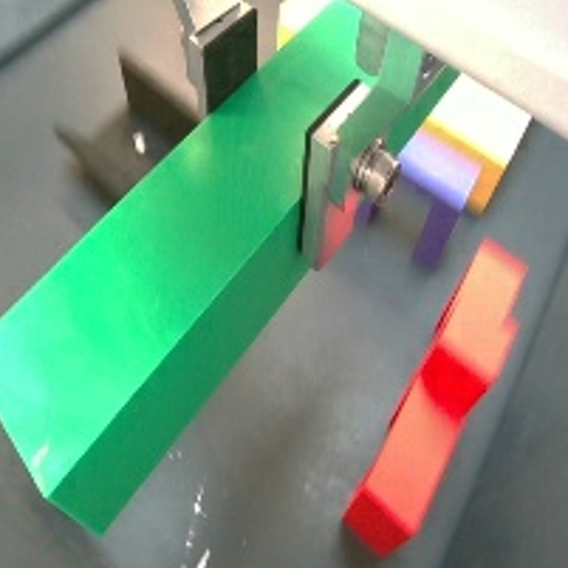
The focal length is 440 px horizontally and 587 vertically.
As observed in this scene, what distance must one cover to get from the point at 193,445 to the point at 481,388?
188mm

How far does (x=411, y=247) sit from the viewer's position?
39.5 centimetres

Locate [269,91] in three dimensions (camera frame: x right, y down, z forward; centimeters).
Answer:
(-0.5, -4.5, 13.9)

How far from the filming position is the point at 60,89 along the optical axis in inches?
17.66

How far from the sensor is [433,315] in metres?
0.369

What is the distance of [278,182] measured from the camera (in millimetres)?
124

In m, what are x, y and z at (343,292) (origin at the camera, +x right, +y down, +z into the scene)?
(0.049, 0.005, 0.371)

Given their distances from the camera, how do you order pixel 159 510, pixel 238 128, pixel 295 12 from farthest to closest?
pixel 295 12
pixel 159 510
pixel 238 128

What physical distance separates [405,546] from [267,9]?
451 mm

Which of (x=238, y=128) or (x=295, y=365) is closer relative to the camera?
(x=238, y=128)

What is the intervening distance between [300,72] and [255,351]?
22.1 centimetres

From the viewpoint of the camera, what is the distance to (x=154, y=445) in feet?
0.376

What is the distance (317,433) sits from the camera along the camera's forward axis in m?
0.321

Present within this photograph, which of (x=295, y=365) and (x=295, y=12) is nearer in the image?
(x=295, y=365)

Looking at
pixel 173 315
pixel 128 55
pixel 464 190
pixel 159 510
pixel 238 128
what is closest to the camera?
pixel 173 315

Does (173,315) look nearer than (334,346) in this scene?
Yes

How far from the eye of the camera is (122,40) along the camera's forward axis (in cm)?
48.6

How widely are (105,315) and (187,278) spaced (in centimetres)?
2.1

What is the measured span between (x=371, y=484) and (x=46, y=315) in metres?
0.191

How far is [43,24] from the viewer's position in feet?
1.573

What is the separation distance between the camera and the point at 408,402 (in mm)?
265

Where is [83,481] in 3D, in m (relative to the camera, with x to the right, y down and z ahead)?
(-0.044, 0.033, 0.094)

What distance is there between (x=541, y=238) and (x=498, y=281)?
13.8cm
